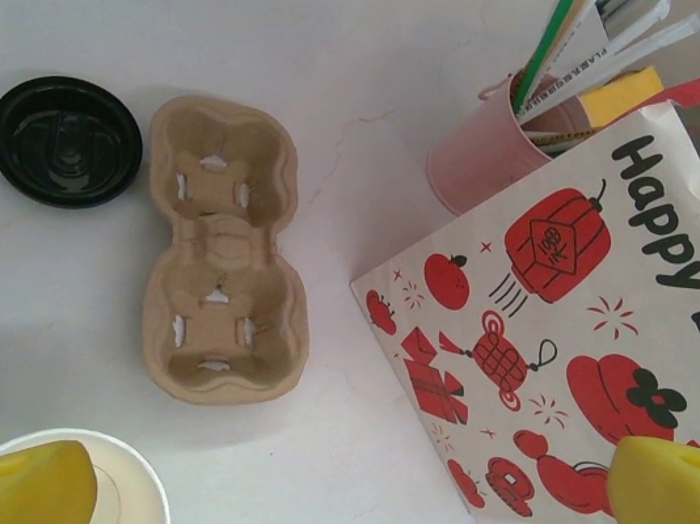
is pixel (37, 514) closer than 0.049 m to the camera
No
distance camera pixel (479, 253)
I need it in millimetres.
298 mm
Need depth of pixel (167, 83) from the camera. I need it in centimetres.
40.6 cm
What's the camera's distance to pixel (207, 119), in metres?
0.367 m
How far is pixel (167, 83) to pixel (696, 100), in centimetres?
35.3 cm
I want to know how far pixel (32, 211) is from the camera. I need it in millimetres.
331 mm
